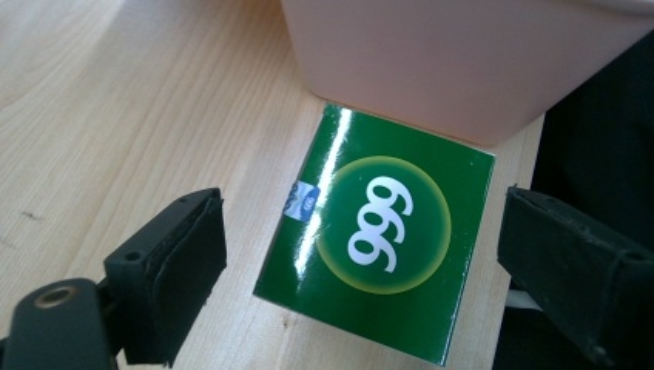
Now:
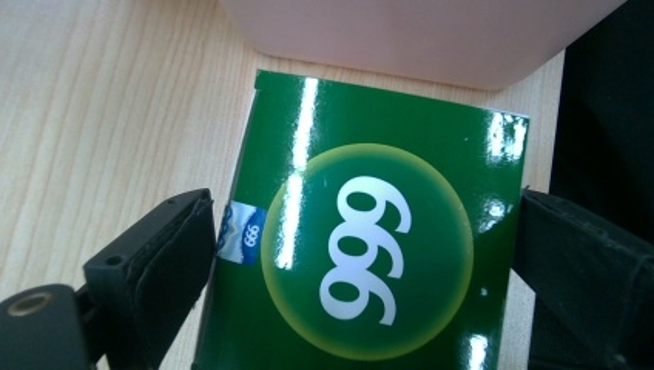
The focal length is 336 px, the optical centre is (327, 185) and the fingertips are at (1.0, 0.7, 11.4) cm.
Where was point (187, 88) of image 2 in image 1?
[254, 112]
